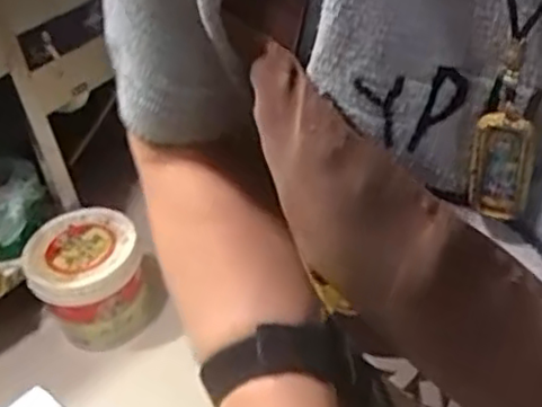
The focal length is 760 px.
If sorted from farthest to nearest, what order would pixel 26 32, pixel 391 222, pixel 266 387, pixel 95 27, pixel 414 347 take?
pixel 95 27
pixel 26 32
pixel 266 387
pixel 414 347
pixel 391 222

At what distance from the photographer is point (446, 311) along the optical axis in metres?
0.27

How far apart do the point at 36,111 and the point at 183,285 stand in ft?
4.08

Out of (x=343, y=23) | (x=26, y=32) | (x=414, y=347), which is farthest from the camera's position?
(x=26, y=32)

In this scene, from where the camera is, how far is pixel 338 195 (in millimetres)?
277

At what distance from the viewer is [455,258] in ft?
0.83

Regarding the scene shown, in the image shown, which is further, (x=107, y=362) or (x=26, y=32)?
(x=107, y=362)

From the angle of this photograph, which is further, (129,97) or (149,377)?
(149,377)

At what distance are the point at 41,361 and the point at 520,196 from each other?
5.247ft

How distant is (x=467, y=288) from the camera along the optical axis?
0.853 feet

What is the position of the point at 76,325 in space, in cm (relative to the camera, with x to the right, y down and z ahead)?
(-40.3, 25.1, 159.6)

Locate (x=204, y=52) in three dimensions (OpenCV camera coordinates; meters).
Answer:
(-0.028, -0.065, 0.326)

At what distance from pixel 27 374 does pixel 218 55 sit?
1510 millimetres

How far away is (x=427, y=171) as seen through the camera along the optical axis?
0.26 m

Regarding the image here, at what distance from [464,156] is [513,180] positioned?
0.061ft

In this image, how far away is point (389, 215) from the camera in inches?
10.50

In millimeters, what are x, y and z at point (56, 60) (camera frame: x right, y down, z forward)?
(-439, -294, 1569)

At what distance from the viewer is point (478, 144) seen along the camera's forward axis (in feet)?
0.82

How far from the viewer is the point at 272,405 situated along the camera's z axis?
362 millimetres

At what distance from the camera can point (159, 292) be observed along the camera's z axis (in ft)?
5.60

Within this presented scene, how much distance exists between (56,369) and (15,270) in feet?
0.80

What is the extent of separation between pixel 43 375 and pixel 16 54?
2.293 feet

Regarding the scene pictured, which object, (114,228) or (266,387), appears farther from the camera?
(114,228)
